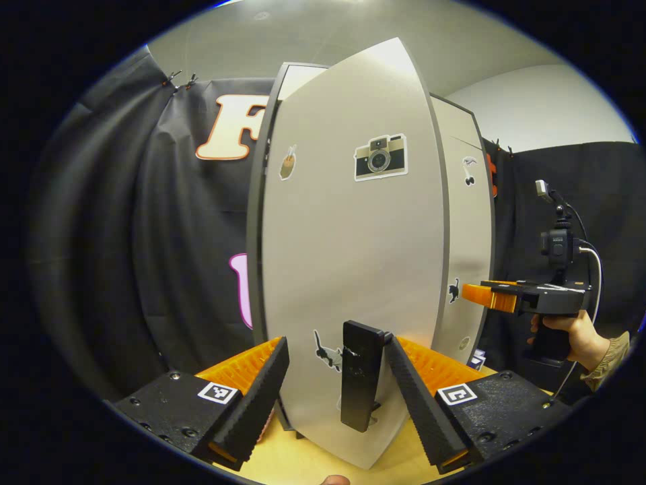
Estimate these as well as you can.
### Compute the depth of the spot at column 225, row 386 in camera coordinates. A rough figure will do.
66 mm.

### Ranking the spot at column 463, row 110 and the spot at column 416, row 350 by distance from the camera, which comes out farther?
My answer is the spot at column 463, row 110.

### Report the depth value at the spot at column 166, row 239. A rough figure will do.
The spot at column 166, row 239 sits about 499 mm away.

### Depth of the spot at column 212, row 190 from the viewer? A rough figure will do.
Somewhere near 563 mm.

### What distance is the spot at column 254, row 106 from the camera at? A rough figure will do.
Depth: 590 mm.

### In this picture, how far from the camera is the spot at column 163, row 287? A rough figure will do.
About 486 mm from the camera.

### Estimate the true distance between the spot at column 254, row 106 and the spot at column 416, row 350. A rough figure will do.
The distance is about 843 mm.

